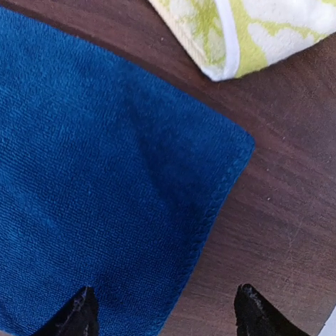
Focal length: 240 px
What's the straight-line gap from fingertip to the blue towel at (75, 157)? Answer in cm. Use a full sentence.
The blue towel at (75, 157) lies roughly 6.9 centimetres from the fingertips.
